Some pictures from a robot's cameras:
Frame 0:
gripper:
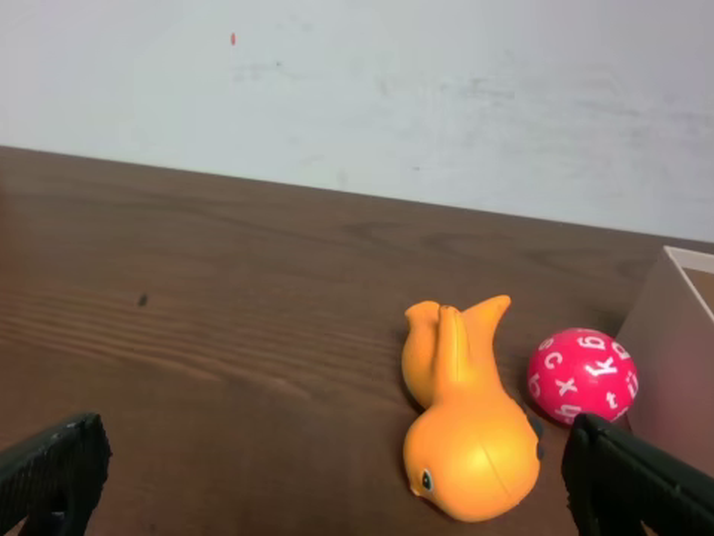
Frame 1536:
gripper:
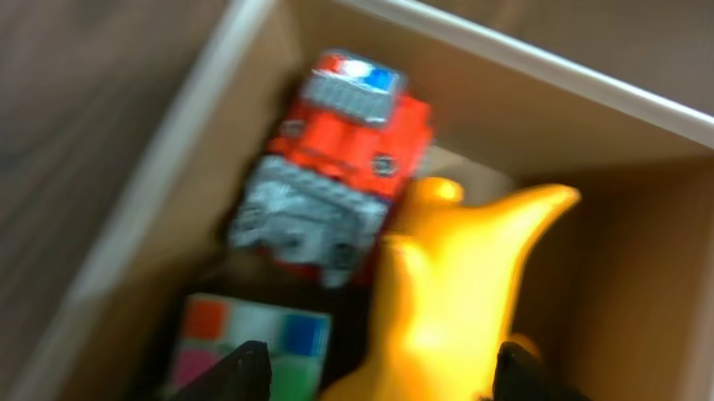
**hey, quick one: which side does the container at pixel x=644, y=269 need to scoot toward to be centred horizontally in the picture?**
left

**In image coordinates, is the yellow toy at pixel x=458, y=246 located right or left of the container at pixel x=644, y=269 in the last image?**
left

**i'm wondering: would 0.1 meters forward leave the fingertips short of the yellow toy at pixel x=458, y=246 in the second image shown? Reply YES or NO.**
NO

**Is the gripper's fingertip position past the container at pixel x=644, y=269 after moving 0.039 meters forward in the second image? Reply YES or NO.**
NO

